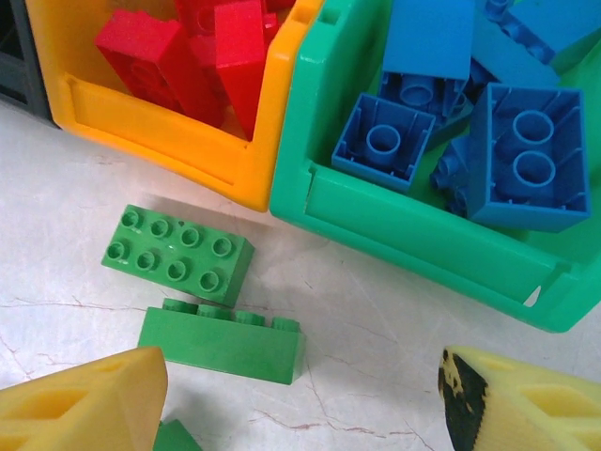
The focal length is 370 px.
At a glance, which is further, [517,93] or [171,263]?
[171,263]

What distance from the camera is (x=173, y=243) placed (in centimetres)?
17.0

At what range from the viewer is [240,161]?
0.491ft

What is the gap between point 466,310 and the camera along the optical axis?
165 mm

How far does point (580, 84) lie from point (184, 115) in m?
0.191

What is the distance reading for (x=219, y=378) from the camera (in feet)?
0.554

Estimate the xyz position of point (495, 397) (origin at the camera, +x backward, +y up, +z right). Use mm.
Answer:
(-68, -32, 37)

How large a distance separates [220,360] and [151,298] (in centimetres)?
6.3

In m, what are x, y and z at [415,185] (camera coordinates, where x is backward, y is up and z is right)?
(-0.179, 0.020, 0.058)

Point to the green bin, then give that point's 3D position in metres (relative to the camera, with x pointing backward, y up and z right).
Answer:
(423, 235), at (-0.136, -0.003, 0.047)

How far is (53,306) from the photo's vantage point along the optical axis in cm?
18.9

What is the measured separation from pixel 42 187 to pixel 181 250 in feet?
0.356

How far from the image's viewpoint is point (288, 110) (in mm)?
129

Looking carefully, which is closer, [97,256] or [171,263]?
[171,263]

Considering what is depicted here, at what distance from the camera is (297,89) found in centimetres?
12.4

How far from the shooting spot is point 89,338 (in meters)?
0.182

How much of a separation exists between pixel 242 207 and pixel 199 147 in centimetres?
4.4

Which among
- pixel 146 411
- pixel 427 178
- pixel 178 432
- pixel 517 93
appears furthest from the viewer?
pixel 427 178
